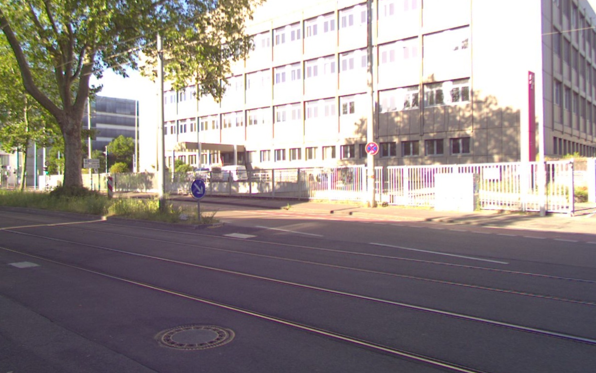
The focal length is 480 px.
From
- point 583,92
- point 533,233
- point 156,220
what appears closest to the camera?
point 533,233

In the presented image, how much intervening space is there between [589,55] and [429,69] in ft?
93.3

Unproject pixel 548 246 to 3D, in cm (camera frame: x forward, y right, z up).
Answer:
(1108, 538, -126)

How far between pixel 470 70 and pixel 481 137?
5946mm

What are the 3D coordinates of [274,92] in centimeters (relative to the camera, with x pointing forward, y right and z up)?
(5836, -289, 1125)

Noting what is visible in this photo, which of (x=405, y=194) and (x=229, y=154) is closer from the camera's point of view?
(x=405, y=194)

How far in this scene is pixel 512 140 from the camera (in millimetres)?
42684

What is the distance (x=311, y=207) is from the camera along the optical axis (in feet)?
83.2

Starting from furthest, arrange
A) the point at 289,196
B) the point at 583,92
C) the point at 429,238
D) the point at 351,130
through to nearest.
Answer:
1. the point at 583,92
2. the point at 351,130
3. the point at 289,196
4. the point at 429,238

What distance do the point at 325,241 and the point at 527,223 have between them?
29.0 ft

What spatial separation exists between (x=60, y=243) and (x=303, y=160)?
45527 mm

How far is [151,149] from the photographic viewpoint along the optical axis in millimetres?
73652

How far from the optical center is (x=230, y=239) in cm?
1196

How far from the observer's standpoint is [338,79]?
52.8 m

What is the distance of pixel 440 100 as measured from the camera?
51.0 metres

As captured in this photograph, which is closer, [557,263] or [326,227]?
[557,263]

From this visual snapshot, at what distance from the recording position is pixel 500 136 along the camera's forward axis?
142 ft

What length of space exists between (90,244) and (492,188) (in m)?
21.7

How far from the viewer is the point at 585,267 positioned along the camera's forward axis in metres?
8.44

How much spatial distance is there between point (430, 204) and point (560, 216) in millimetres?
5380

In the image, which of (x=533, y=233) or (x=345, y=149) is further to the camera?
(x=345, y=149)

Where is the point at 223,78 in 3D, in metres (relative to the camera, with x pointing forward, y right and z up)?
(24.15, -3.85, 5.41)

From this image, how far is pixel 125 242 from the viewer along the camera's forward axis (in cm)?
1111
